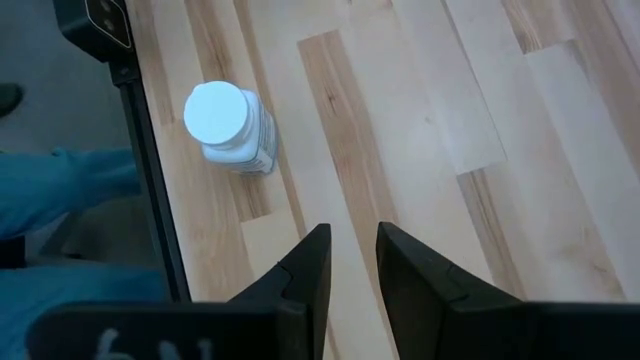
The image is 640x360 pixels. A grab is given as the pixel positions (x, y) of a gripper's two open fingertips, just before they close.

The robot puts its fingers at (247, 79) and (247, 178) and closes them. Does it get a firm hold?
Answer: Yes

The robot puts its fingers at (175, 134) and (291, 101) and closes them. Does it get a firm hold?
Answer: Yes

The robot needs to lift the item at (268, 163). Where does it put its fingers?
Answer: [[221, 77], [241, 190]]

